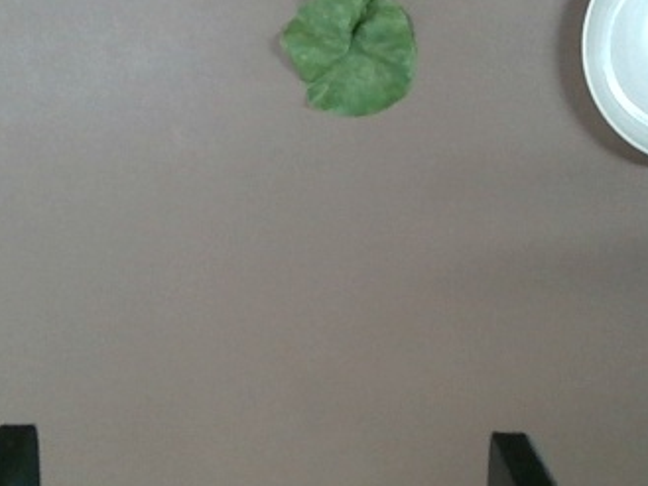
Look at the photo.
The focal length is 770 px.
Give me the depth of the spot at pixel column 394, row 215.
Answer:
25.4 inches
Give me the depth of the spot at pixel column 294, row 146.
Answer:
25.0 inches
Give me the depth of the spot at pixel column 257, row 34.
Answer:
24.3 inches
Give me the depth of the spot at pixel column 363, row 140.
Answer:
24.9 inches
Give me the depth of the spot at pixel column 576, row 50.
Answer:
24.3 inches
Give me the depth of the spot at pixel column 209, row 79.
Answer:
24.6 inches
